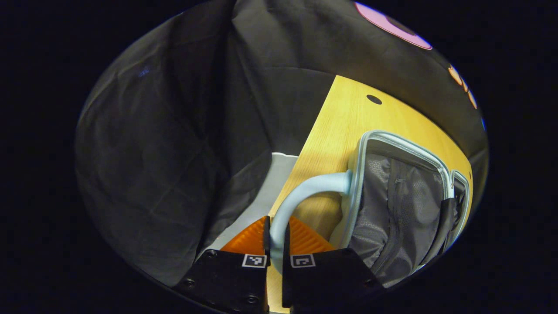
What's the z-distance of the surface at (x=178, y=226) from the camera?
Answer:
Roughly 37.2 centimetres from the viewpoint.
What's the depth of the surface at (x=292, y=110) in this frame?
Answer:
I'd estimate 66.7 centimetres.
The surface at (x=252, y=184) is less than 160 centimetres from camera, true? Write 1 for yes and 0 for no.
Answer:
1
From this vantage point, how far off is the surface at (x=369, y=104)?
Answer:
32.4 centimetres.
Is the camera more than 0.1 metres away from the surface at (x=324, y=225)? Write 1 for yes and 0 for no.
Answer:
1
